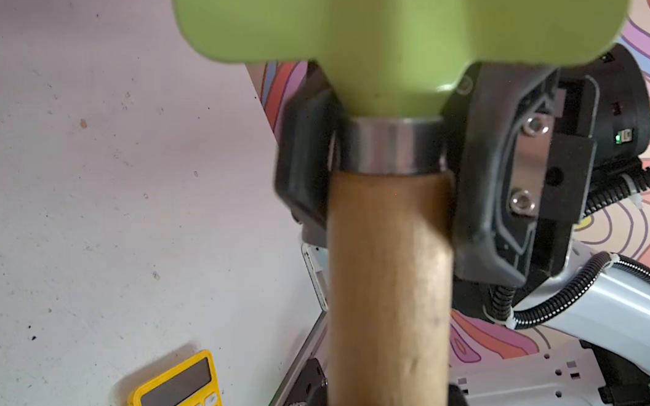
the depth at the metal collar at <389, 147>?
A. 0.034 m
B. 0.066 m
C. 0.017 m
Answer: B
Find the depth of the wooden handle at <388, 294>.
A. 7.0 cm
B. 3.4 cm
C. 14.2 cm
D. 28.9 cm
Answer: A
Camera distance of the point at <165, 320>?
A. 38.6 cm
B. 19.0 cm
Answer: A
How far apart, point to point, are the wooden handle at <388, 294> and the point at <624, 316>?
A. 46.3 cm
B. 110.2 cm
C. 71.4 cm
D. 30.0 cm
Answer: D
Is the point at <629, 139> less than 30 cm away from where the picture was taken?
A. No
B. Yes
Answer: B
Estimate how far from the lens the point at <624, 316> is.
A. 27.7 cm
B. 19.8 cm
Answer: A
